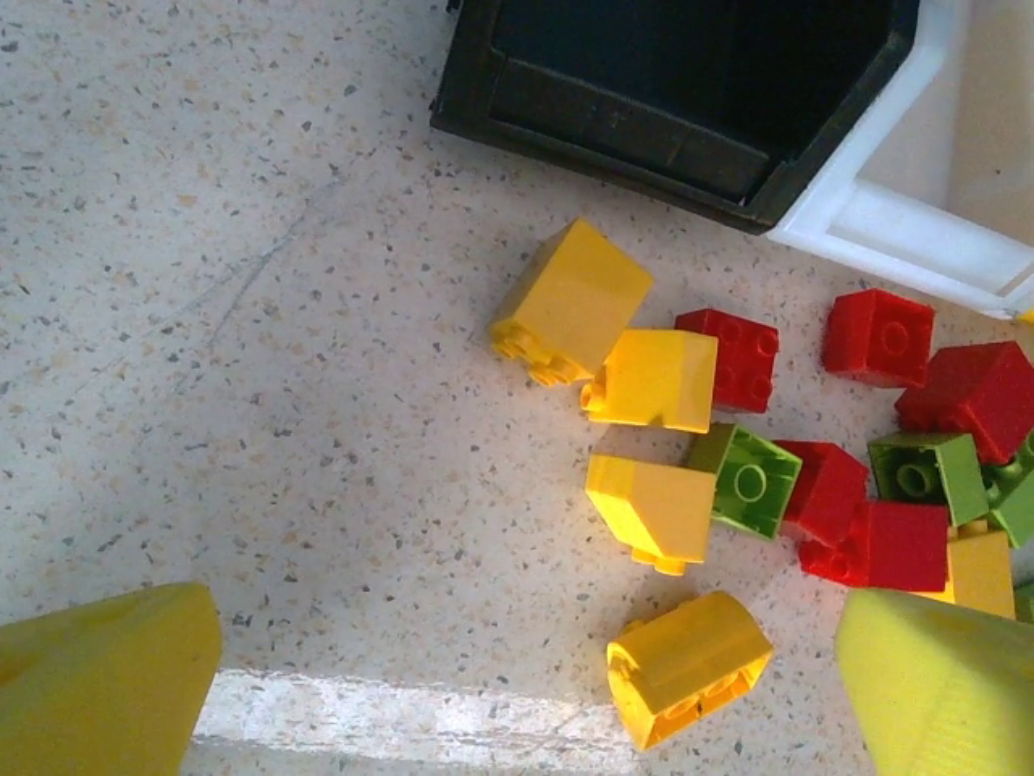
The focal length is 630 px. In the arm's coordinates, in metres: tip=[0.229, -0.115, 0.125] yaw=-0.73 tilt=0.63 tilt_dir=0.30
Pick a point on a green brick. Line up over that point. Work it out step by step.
Green brick: at (747, 476)
Spot straight below the gripper: (403, 513)
Error right in the picture ~ 0.117 m
Error up in the picture ~ 0.011 m
Picture right, in the arm's axes = (cos(yaw), sin(yaw)) = (cos(-0.73), sin(-0.73)) = (0.745, -0.667)
Picture up, in the arm's axes = (-sin(yaw), cos(yaw)) = (0.667, 0.745)
Move = error right * picture right + error up * picture up = 0.117 * (0.745, -0.667) + 0.011 * (0.667, 0.745) = (0.095, -0.070) m
Goal = tip + move = (0.229, -0.115) + (0.095, -0.070) = (0.324, -0.185) m
Distance to move = sqrt(0.095**2 + (-0.070)**2) = 0.118 m
Lined up already (within 0.02 m)? 0.118 >= 0.02, so no
